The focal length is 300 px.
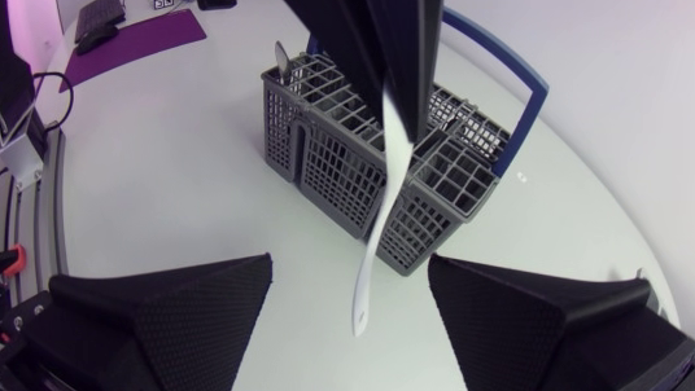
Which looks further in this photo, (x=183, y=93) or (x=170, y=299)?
(x=183, y=93)

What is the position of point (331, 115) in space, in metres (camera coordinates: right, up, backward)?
(-0.013, 0.064, -0.231)

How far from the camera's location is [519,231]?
35.3 centimetres

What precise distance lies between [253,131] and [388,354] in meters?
0.306

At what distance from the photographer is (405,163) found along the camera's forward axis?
108mm

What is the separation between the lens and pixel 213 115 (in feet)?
1.214

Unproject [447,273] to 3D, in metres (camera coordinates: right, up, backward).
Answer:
(0.033, -0.026, -0.091)

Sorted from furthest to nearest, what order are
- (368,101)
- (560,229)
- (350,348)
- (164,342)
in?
(560,229) → (350,348) → (368,101) → (164,342)

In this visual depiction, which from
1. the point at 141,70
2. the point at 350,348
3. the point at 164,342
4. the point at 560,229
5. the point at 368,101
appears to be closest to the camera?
the point at 164,342

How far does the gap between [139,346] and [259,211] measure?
26.8cm

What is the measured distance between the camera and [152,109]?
357mm

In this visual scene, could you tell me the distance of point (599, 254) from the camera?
35.9 centimetres

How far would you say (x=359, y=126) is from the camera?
0.227 m

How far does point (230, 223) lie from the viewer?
0.936 ft

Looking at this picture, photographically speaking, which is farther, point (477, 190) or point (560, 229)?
point (560, 229)

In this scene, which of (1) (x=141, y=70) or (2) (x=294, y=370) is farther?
(1) (x=141, y=70)

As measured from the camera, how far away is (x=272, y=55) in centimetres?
49.4

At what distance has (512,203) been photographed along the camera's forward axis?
38.1cm

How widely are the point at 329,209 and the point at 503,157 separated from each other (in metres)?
0.174

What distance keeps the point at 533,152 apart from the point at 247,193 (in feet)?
1.645

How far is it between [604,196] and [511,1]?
0.493 meters

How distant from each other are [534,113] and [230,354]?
222 millimetres

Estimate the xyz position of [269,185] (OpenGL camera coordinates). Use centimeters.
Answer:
(-8.8, 1.1, -32.2)
